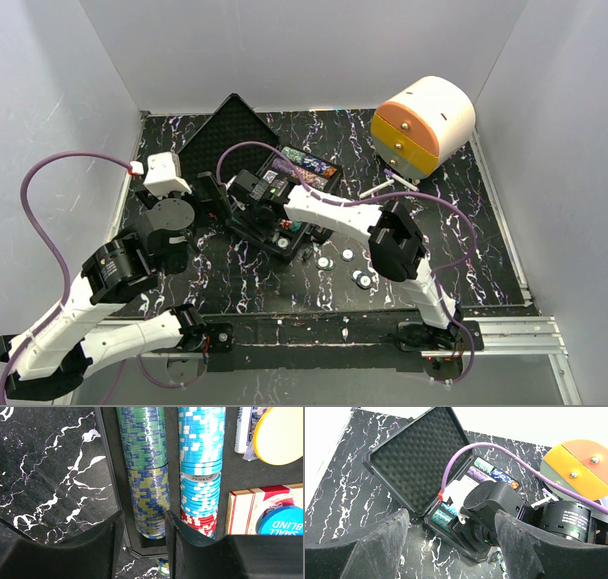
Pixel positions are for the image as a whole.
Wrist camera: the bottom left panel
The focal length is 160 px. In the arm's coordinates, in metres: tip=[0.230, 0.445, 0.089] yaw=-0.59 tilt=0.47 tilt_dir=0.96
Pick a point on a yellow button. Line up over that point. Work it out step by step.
Yellow button: at (282, 436)
Spot straight below the gripper: (143, 511)
Offset right in the image ≈ 0.108 m
Offset up in the image ≈ 0.070 m
Image right, in the arm's axes = (cos(yaw), sin(yaw)) = (cos(-0.59), sin(-0.59)) = (0.831, -0.556)
Image up, in the arm's axes = (-sin(yaw), cos(yaw)) = (0.556, 0.831)
Move = offset right * image right + offset up * image up = 0.108 * (0.831, -0.556) + 0.070 * (0.556, 0.831) = (0.129, -0.002) m
New position = tip + move = (0.230, 0.445) + (0.129, -0.002) = (0.359, 0.443) m
Distance to move = sqrt(0.129^2 + (-0.002)^2) = 0.129 m
Lined up before moving (within 0.02 m)? 0.129 >= 0.02, so no
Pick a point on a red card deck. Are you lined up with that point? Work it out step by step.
Red card deck: at (246, 511)
Spot straight below the gripper: (143, 511)
Offset right in the image ≈ 0.110 m
Offset up in the image ≈ -0.006 m
Image right, in the arm's axes = (cos(yaw), sin(yaw)) = (cos(-0.59), sin(-0.59)) = (0.831, -0.556)
Image up, in the arm's axes = (-sin(yaw), cos(yaw)) = (0.556, 0.831)
Move = offset right * image right + offset up * image up = 0.110 * (0.831, -0.556) + (-0.006) * (0.556, 0.831) = (0.088, -0.066) m
New position = tip + move = (0.230, 0.445) + (0.088, -0.066) = (0.318, 0.379) m
Distance to move = sqrt(0.088^2 + (-0.066)^2) = 0.110 m
Lined up (within 0.02 m)? 0.110 >= 0.02, so no
